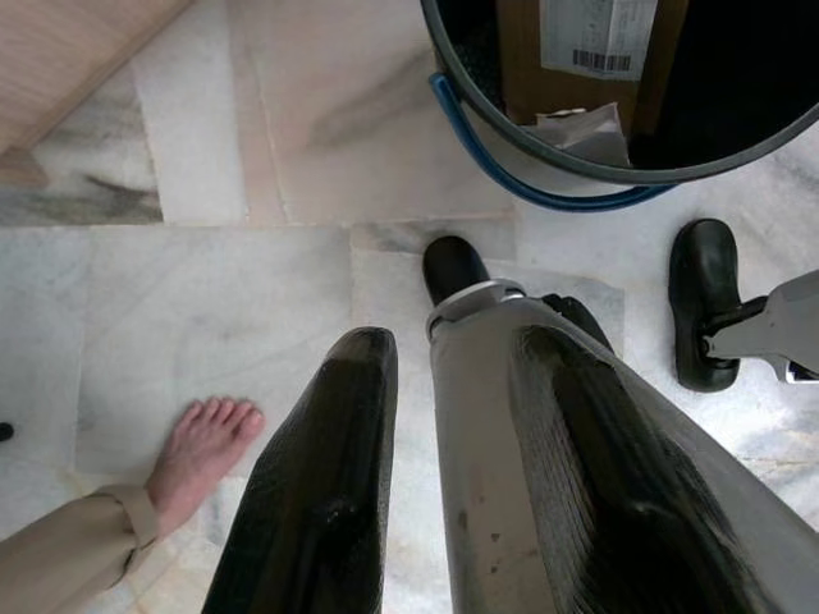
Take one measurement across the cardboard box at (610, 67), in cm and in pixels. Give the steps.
Physical size ~ 15.3 cm
Opposite edges: (502, 67), (671, 67)
Size in pixels = 671 - 502 = 169 px
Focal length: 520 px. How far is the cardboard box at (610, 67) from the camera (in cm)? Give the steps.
Depth = focal length * physical size / size in pixels = 520 * 15.3 / 169 = 47.1 cm
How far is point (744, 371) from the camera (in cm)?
61.9
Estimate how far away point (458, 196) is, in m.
0.62
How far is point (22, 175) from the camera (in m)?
0.63
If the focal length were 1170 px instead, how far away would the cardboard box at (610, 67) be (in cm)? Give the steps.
Depth = focal length * physical size / size in pixels = 1170 * 15.3 / 169 = 105.9 cm
